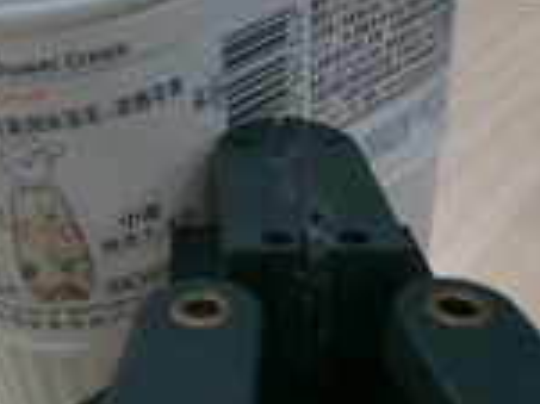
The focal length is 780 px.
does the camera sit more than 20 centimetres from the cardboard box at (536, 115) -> not in frame
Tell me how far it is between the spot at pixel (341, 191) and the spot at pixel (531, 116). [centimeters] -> 29 centimetres
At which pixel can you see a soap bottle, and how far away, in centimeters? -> (159, 23), 8 centimetres
